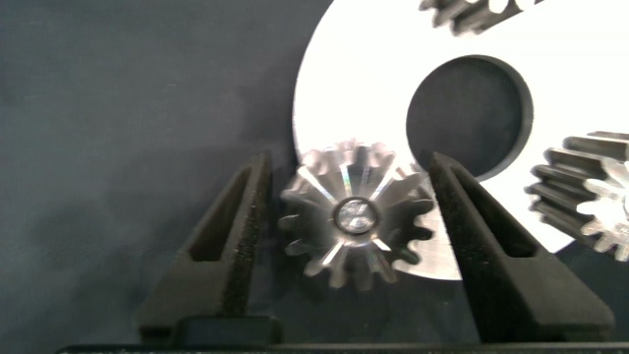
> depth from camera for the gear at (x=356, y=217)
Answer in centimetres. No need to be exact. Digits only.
10
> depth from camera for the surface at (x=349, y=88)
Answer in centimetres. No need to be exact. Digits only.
12
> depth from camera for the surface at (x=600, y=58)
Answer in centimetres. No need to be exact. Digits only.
11
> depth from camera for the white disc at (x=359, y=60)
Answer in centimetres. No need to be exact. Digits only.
12
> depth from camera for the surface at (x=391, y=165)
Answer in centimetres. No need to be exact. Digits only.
10
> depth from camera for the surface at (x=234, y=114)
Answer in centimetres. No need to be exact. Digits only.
13
